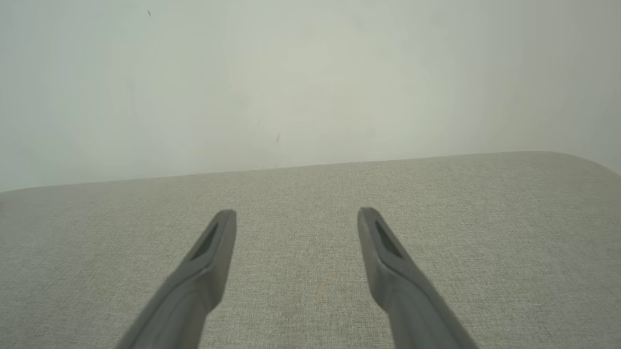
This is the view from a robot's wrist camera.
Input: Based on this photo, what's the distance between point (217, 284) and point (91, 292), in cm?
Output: 23.5 centimeters.
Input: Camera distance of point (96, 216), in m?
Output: 0.362 meters.
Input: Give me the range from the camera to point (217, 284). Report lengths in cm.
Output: 8.4 centimeters.
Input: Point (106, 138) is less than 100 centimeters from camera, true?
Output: Yep.
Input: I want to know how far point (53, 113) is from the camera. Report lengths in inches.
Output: 24.4 inches.
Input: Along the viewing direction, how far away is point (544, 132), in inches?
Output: 21.7 inches.
